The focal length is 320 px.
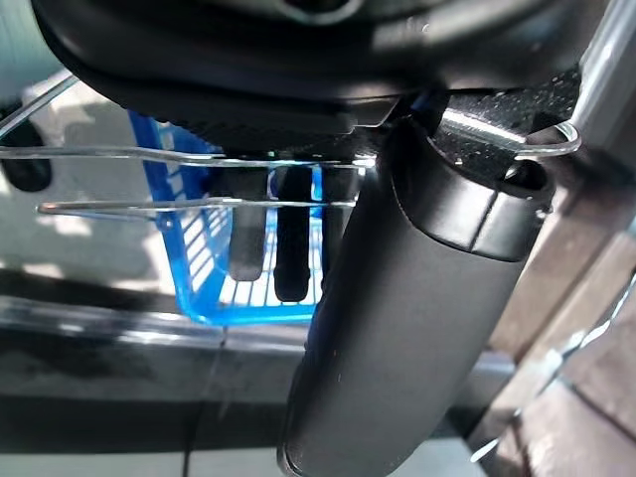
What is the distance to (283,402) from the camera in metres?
0.69

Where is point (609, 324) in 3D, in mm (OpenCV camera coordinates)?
(759, 241, 855)

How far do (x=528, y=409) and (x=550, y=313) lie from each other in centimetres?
35.9

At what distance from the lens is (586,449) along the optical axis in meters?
0.84

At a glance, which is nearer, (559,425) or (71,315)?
(71,315)

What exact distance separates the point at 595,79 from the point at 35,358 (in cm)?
101.5

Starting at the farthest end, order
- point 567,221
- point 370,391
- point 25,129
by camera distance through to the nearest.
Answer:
1. point 567,221
2. point 25,129
3. point 370,391

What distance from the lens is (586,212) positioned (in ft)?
2.65

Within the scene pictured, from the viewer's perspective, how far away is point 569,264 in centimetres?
81.5

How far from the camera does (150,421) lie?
0.61 metres

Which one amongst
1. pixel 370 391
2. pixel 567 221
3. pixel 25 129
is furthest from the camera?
pixel 567 221

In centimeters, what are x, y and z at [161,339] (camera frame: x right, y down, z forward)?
(-28.2, 18.0, 55.2)

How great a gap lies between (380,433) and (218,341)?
563 mm

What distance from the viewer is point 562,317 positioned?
0.81m

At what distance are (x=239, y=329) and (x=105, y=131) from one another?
1.364 feet

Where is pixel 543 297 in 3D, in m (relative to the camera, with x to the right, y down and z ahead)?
(0.577, 0.168, 0.855)

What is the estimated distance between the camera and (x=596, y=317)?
85.5cm

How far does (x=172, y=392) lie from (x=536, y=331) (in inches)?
34.63

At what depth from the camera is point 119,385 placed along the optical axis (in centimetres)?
56.2

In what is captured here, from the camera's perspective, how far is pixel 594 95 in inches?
21.26

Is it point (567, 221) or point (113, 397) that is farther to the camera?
point (567, 221)

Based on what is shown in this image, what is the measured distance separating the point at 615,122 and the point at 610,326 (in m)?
0.57
